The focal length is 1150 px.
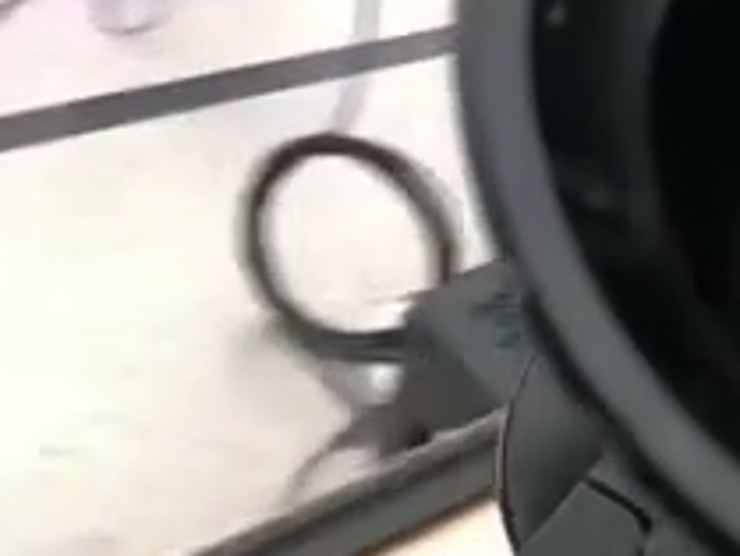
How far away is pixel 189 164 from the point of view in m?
1.722

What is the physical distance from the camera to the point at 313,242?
1.630 metres

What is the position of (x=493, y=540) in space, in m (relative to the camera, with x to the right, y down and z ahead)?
(0.042, 0.087, 0.390)

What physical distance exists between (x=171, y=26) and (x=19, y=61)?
238mm

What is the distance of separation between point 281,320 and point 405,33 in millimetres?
690

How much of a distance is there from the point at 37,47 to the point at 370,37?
0.510 m

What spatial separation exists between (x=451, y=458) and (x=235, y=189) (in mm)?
1336

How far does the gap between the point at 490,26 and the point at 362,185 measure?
167.1cm

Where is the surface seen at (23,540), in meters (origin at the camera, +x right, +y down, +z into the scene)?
(-0.341, 0.264, 1.314)

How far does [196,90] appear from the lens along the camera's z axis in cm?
183.6

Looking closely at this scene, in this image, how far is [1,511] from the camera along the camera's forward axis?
133.3 centimetres

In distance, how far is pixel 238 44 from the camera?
1932 mm

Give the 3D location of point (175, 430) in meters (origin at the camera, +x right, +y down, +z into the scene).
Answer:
(-0.211, 0.172, 1.425)

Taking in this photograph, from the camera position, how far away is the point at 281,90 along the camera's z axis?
1.860 m

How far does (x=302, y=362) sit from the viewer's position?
1508 mm

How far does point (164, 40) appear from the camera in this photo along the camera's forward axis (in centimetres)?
191.2

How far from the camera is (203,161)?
68.13 inches

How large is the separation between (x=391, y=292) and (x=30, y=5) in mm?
781
